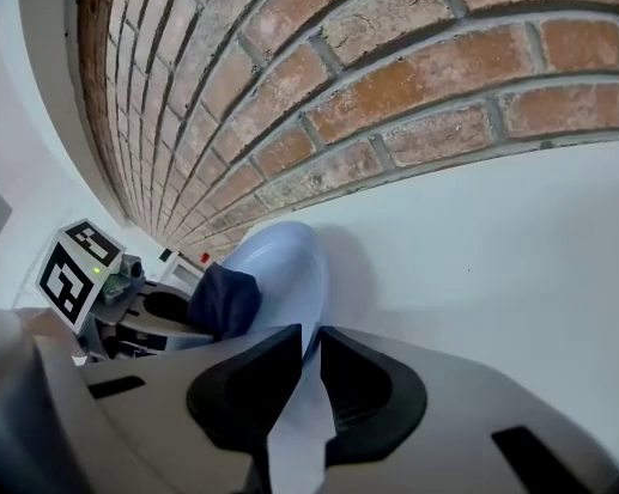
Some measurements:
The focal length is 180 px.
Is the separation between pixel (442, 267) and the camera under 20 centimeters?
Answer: Yes
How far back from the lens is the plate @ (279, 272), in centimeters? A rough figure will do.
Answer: 21 centimeters
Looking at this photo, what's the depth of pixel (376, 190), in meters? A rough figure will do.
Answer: 0.21 meters
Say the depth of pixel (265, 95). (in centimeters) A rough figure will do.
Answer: 17 centimeters
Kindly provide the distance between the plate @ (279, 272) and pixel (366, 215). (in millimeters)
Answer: 120 millimeters
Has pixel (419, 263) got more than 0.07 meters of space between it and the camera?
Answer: Yes
